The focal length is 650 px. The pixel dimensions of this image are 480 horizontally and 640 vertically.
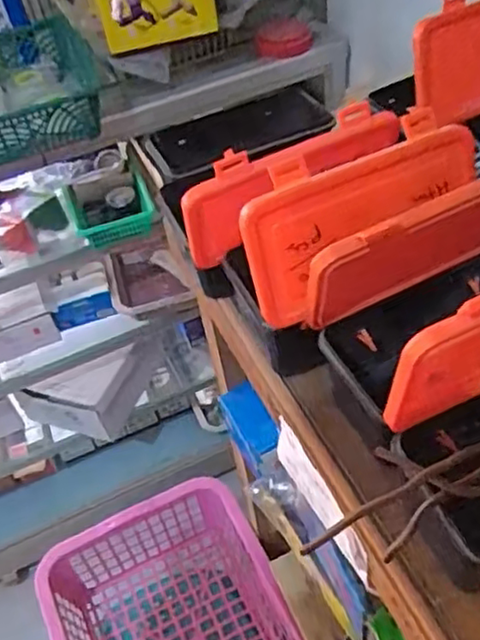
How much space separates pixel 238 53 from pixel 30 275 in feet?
1.633

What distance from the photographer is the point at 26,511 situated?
162.6cm

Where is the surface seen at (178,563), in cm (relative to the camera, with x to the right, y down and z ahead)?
(-10.3, 42.1, 110.9)

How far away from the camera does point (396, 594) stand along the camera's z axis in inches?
13.48

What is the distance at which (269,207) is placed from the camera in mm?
337

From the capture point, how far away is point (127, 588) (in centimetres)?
108.3

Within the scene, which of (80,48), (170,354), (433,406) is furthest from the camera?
(170,354)

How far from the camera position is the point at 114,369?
1360 millimetres

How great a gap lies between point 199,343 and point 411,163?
121.3cm

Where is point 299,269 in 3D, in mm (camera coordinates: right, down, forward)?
(34, -27, 364)

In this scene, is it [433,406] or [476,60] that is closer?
[433,406]

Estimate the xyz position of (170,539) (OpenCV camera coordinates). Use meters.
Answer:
(-0.116, 0.378, 1.105)

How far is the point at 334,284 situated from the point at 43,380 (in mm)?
1058

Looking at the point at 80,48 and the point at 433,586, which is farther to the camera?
the point at 80,48

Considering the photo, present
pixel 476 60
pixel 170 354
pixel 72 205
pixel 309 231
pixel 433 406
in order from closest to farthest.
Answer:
pixel 433 406 → pixel 309 231 → pixel 476 60 → pixel 72 205 → pixel 170 354

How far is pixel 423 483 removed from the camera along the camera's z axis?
0.291 m

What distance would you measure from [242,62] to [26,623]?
51.33 inches

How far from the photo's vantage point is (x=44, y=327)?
1.263 m

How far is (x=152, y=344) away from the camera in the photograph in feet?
4.928

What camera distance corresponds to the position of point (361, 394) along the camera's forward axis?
39.2cm

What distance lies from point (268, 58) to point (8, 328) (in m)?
0.664

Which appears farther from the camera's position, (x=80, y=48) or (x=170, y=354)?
(x=170, y=354)

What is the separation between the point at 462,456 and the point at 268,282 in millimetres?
139
